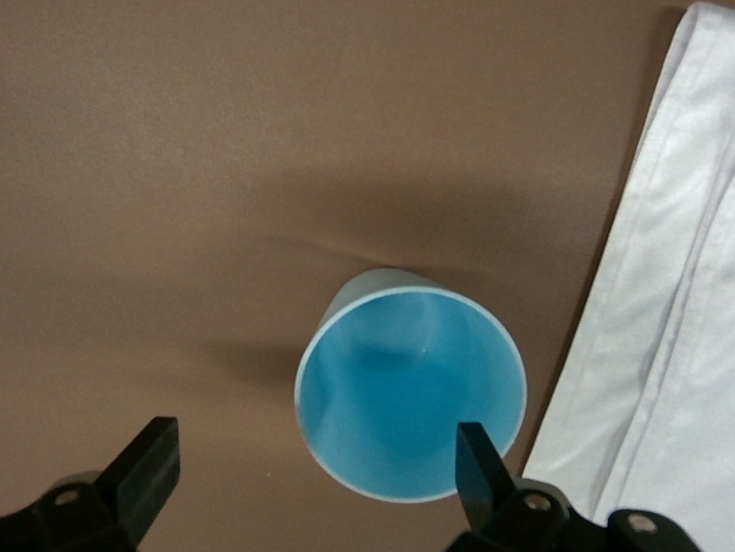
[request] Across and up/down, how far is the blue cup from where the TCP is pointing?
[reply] I'd say 40 millimeters to the right and 8 millimeters up.
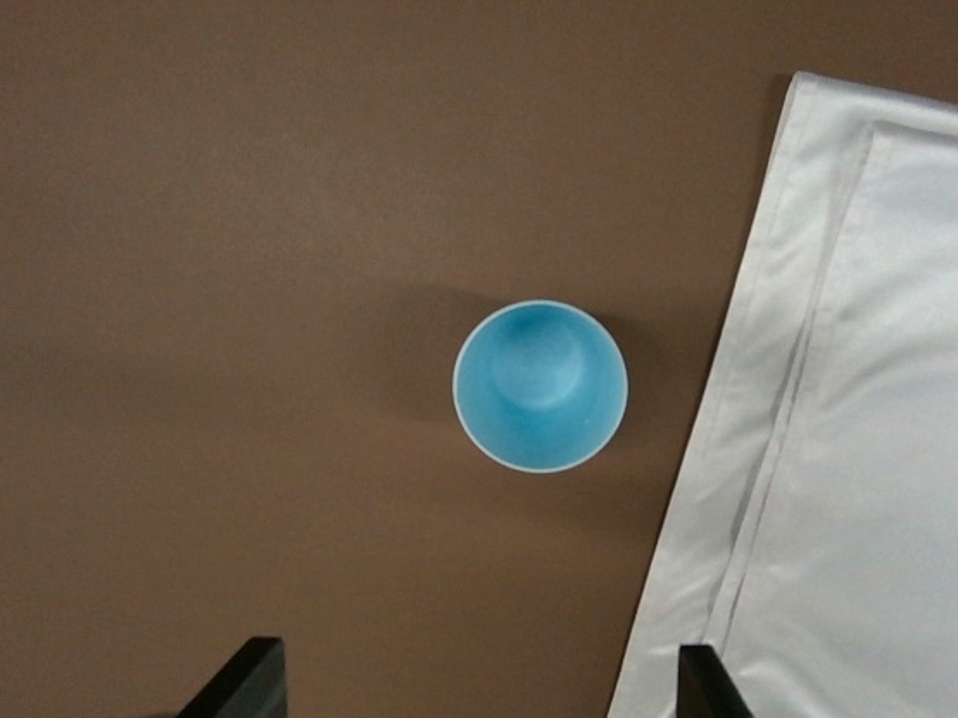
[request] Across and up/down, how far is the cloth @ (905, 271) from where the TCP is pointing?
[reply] I'd say 215 millimeters to the right and 126 millimeters up.
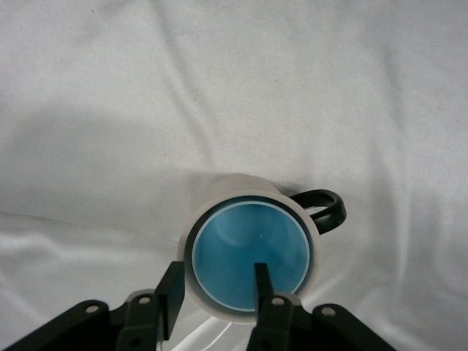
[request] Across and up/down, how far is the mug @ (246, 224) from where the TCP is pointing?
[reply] I'd say 19 millimeters to the right and 13 millimeters up.
